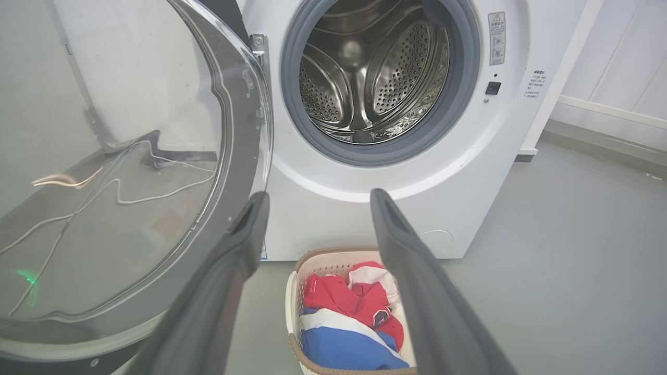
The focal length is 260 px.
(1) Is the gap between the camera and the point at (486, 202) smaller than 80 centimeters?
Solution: Yes.
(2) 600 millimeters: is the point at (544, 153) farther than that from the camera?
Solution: Yes.
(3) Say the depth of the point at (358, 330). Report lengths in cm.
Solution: 43.0
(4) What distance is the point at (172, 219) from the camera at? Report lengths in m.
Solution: 0.288
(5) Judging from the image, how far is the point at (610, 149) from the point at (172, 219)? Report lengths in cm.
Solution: 198.4
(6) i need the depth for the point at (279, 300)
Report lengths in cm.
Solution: 59.9
